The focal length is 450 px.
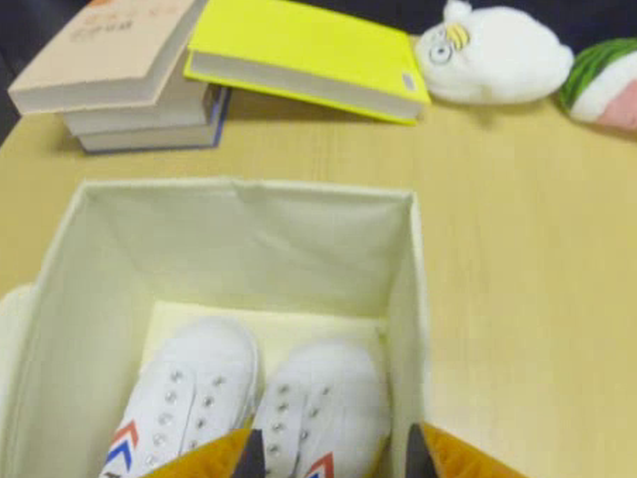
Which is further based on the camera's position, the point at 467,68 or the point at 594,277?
the point at 467,68

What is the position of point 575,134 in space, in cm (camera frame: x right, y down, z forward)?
(33.2, -15.9, 50.9)

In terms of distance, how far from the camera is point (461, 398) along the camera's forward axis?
31.7 cm

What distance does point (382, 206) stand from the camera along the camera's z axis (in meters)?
0.231

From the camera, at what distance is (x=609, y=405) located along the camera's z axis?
0.295 metres

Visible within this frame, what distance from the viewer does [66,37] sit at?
410 mm

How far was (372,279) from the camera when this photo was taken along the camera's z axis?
0.296m

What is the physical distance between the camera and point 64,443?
0.201 meters

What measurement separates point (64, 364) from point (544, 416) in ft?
1.112

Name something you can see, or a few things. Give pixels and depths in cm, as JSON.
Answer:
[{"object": "open cream fabric storage box", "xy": [95, 293], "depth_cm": 25.3}, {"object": "yellow book", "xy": [306, 54], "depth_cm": 43.3}, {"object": "white plush toy", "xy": [496, 54], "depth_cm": 44.4}]

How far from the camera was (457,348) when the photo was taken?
1.128ft

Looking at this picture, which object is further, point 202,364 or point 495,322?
point 495,322

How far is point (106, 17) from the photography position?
43.7 cm

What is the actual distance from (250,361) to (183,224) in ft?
0.383

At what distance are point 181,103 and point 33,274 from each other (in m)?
0.239

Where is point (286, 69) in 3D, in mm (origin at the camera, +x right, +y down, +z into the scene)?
(-33, -188, 413)

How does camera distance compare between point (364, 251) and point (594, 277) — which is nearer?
point (364, 251)

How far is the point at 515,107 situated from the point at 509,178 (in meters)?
0.152
